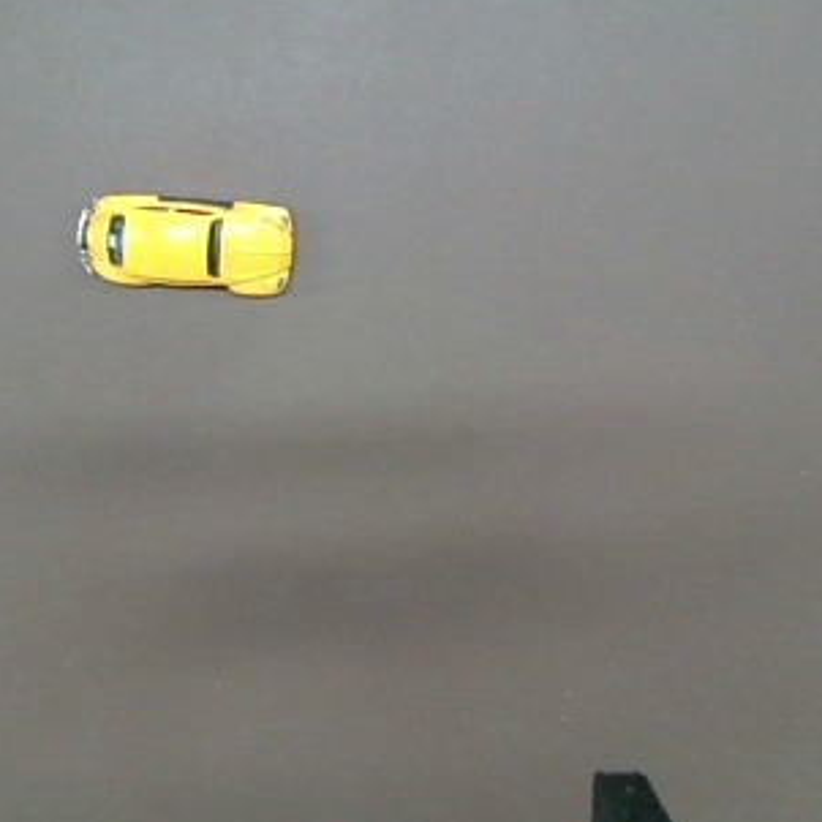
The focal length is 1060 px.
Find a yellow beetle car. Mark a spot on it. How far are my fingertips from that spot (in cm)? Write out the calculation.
Where the fingertips would meet: pixel (285, 794), depth ≈ 16.4 cm
Yellow beetle car: pixel (140, 240), depth ≈ 53.8 cm
Ahead = object depth - fingertip depth = 53.8 - 16.4 = 37.4 cm
Right of the fingertips ≈ -9.7 cm
Down from the fingertips ≈ -14.1 cm
Straight-line distance = √(ahead² + right² + down²) = √(37.4² + (-9.7)² + (-14.1)²) = 41.1 cm
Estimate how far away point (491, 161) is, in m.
0.554
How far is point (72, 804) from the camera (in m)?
0.623
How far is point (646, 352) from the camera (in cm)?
57.5
